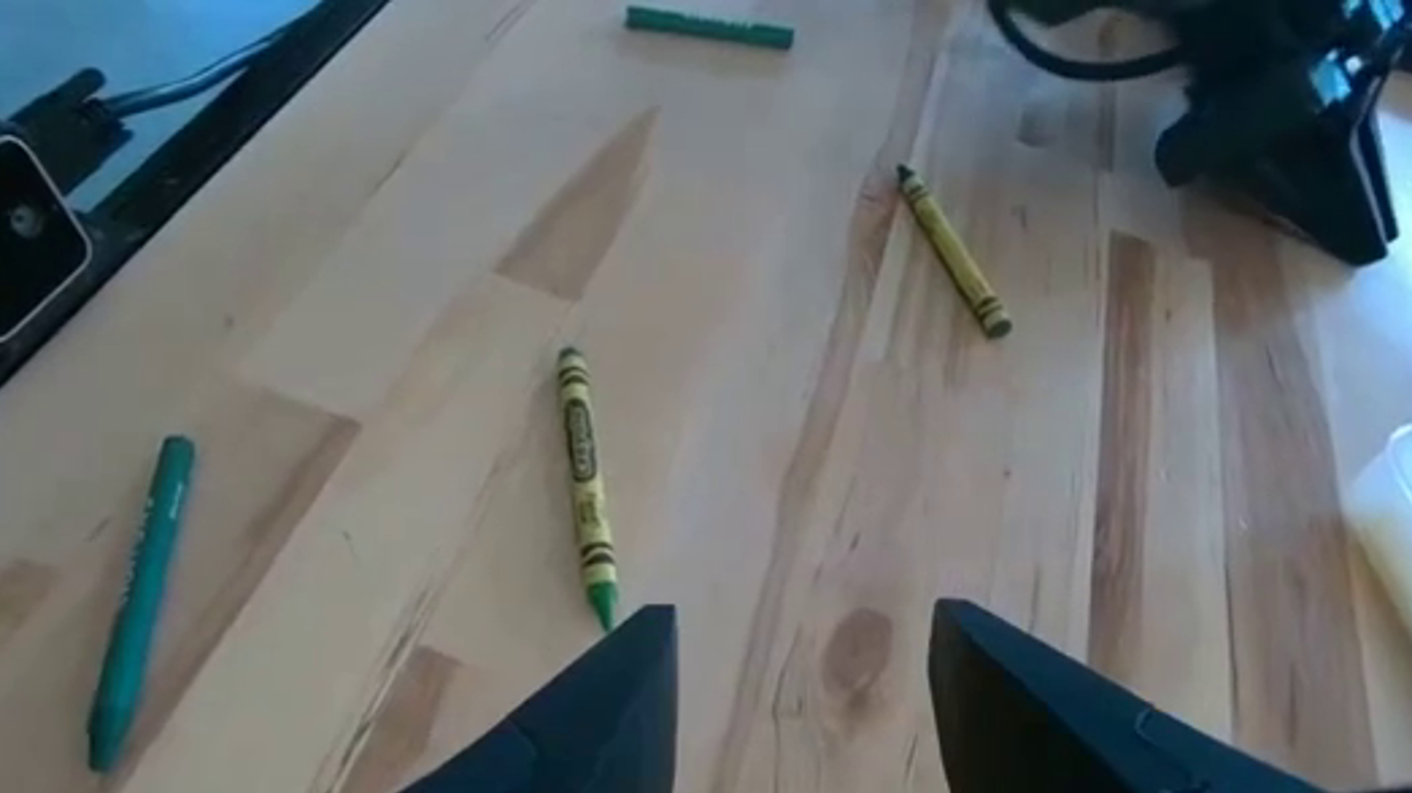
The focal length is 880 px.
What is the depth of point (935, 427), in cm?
28.4
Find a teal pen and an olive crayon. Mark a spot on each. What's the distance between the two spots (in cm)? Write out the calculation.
Teal pen: at (166, 508), depth: about 22.1 cm
Olive crayon: at (598, 554), depth: about 23.3 cm
Difference in the image plane: about 11.0 cm
Depth difference = 23.3 - 22.1 = 1.2 cm
Straight-line distance = sqrt(difference in the image plane^2 + depth difference^2) = sqrt(11.0^2 + 1.2^2) = 11.1 cm
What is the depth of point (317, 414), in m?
0.249
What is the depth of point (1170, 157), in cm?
36.1
